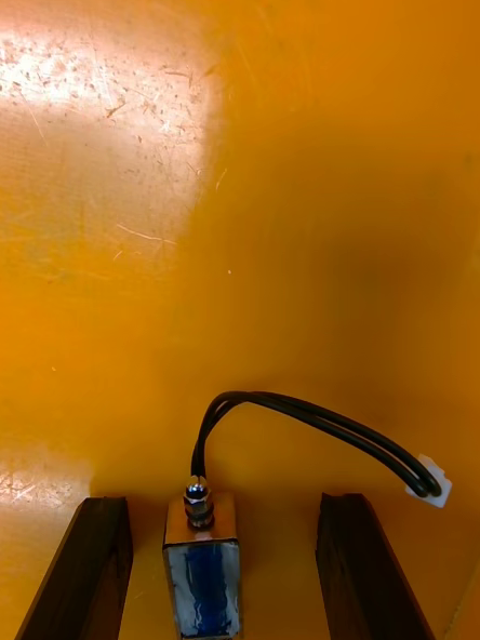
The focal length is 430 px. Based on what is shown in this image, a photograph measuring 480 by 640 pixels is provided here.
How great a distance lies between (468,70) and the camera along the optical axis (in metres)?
0.085

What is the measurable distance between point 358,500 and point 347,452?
0.42 inches

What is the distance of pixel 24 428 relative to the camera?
96mm

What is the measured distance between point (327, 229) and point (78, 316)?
0.186 ft

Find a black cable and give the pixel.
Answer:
[303, 416]

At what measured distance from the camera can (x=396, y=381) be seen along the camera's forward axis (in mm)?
100

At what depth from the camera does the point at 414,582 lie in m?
0.114

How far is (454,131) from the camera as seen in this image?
0.286ft

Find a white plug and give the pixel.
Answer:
(440, 492)

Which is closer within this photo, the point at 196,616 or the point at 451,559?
the point at 196,616

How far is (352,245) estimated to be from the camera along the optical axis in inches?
3.60

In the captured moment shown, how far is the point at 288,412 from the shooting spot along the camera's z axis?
0.097m

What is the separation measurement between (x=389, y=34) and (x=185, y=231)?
0.056 meters

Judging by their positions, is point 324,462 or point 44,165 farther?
point 324,462

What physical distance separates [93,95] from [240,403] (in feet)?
0.231

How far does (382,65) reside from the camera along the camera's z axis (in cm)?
8.3

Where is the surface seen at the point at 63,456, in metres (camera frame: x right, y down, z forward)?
(-0.041, 0.032, 0.099)

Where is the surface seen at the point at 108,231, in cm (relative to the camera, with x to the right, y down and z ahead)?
(-2.7, -1.8, 8.7)
